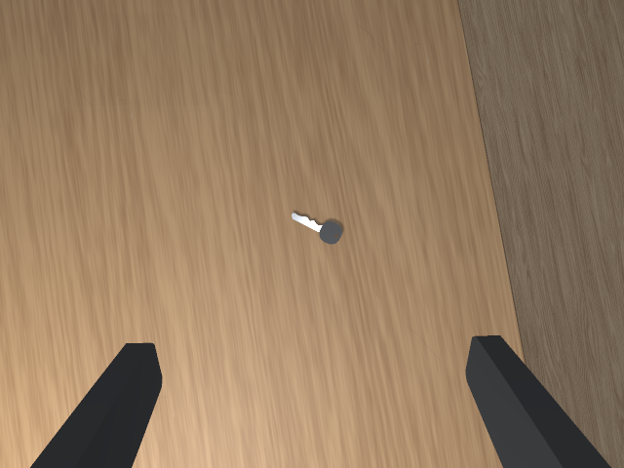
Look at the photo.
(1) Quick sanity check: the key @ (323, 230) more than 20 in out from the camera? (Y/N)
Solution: N
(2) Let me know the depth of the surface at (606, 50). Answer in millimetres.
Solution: roughly 1282 mm
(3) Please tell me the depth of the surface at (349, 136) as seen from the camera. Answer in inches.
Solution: roughly 16.1 in
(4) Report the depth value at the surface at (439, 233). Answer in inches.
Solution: roughly 15.7 in
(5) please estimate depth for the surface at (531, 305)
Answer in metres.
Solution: roughly 1.265 m
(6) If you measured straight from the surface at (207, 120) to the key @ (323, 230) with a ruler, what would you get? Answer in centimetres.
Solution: roughly 16.9 cm
